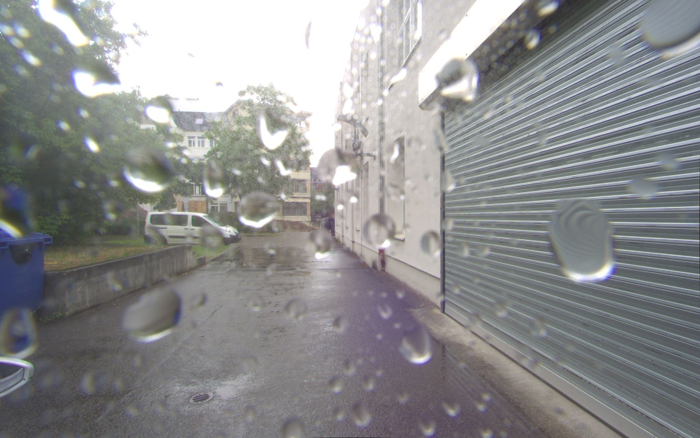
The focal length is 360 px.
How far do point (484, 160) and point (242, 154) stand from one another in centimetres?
4063

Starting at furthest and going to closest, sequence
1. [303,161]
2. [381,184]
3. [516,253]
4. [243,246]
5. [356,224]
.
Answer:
[303,161] → [243,246] → [356,224] → [381,184] → [516,253]

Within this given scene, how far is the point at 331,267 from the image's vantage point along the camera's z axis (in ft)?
37.7

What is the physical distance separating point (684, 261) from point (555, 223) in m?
1.12

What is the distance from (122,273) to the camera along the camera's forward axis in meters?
7.06

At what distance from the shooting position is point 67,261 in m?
6.56

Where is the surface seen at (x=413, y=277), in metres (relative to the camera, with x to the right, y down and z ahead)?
(1.33, 1.06, 7.58)

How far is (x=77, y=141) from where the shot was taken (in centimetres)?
776

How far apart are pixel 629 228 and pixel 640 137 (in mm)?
587

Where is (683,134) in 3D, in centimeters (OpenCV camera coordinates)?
(195, -52, 210)

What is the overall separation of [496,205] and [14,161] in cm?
925

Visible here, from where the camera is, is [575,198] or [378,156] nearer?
[575,198]

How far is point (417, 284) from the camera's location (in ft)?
23.8

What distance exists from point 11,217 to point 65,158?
1821 millimetres

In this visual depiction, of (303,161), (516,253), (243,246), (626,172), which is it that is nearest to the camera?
(626,172)

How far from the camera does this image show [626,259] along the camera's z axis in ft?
8.19

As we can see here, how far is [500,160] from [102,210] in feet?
42.7

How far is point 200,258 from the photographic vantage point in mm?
12115

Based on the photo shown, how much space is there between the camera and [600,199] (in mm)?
2721

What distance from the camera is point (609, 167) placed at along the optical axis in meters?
2.62

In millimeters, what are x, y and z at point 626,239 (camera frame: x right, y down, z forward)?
(1922, 95, 2488)

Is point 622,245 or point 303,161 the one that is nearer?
point 622,245

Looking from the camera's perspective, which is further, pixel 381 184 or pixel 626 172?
pixel 381 184
